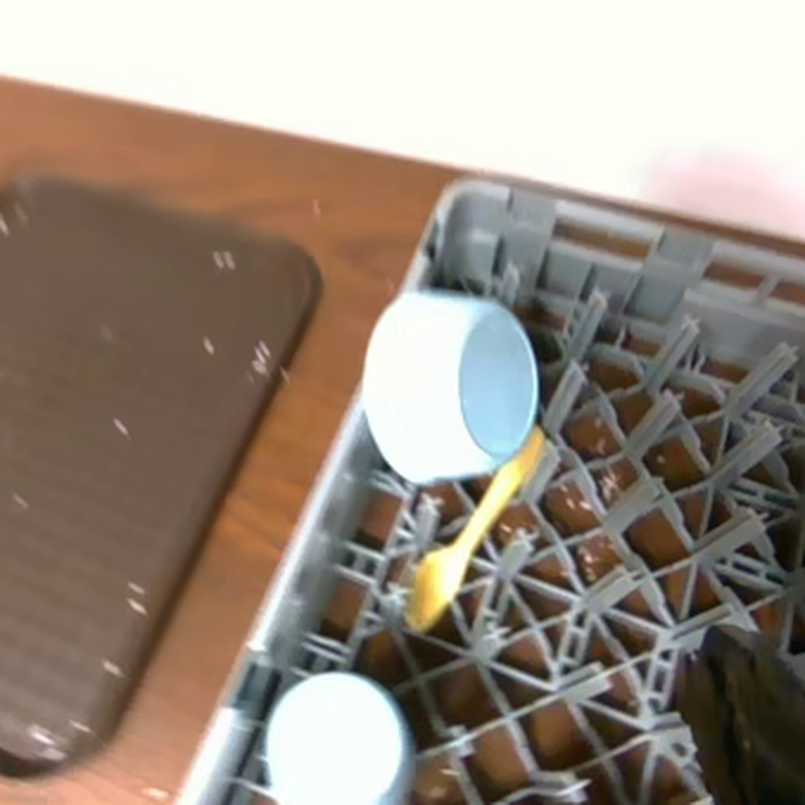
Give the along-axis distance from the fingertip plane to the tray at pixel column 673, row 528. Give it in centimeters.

33.2

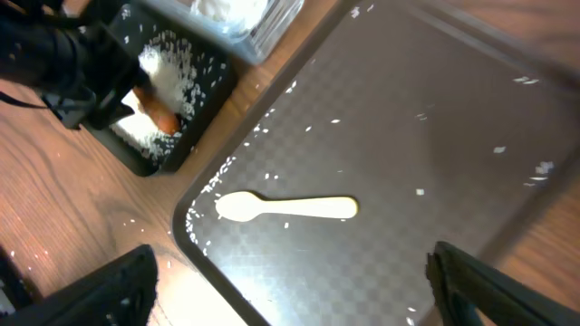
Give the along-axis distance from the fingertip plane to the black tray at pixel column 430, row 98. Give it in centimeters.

24.8

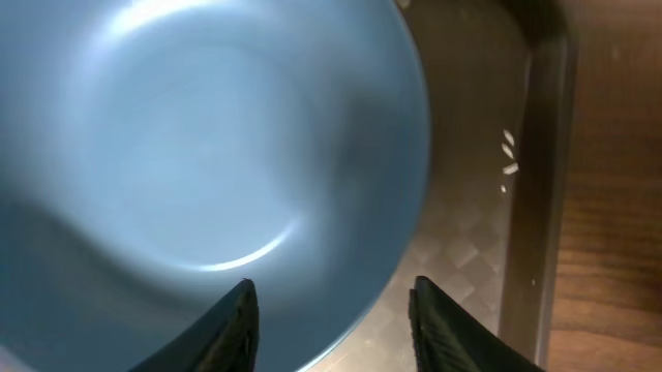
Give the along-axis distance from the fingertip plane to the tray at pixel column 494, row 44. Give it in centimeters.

10.8

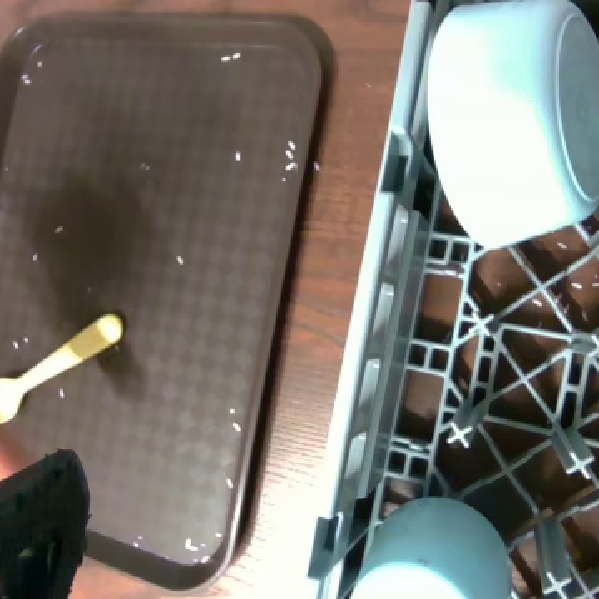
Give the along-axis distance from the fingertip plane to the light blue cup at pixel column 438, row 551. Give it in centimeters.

9.1

